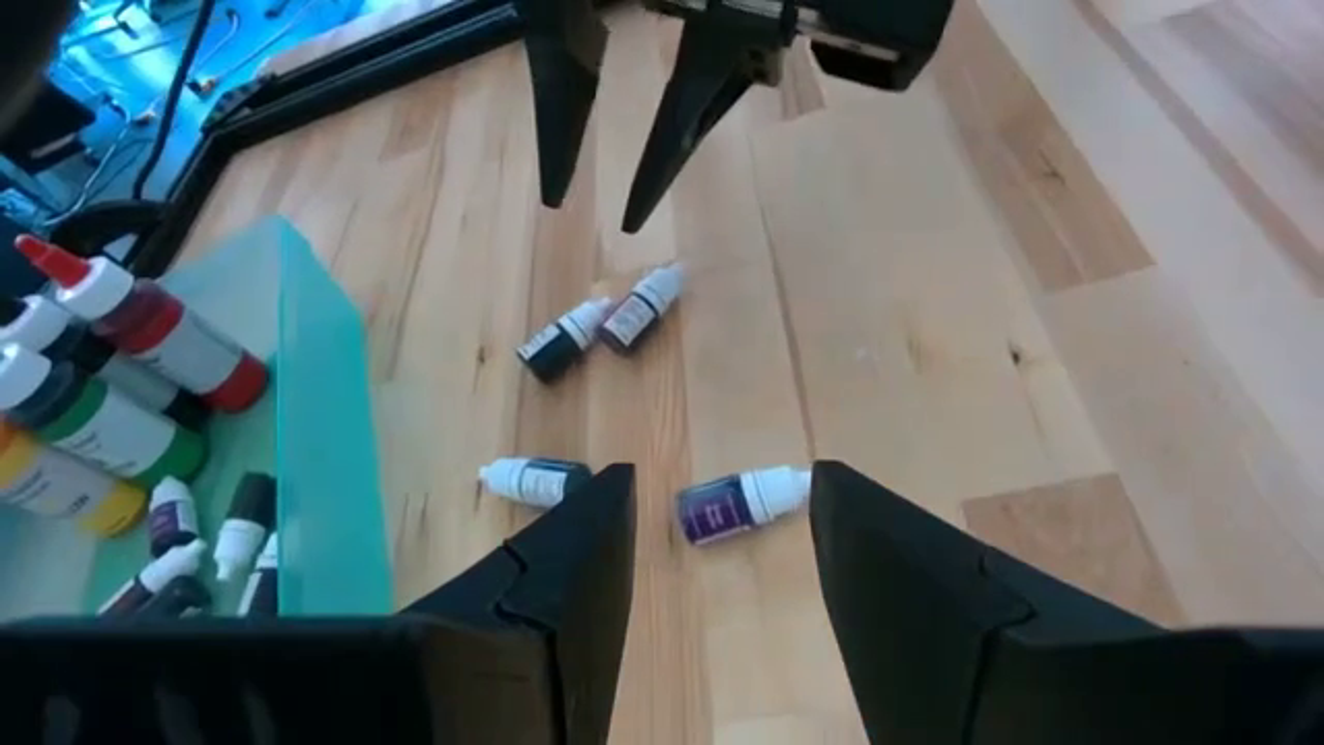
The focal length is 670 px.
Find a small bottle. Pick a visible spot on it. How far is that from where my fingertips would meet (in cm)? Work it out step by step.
Where the fingertips would meet: at (728, 496), depth ≈ 11.0 cm
Small bottle: at (737, 503), depth ≈ 22.3 cm
Forward = object depth − fingertip depth = 22.3 − 11.0 = 11.3 cm
Right of the fingertips ≈ 1.4 cm
Down from the fingertips ≈ 2.2 cm
Straight-line distance = √(forward² + right² + down²) = √(11.3² + 1.4² + 2.2²) = 11.6 cm
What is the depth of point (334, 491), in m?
0.261
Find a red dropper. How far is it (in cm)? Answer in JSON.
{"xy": [52, 259], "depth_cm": 29.6}
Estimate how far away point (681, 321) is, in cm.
29.8
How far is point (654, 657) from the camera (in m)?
0.219
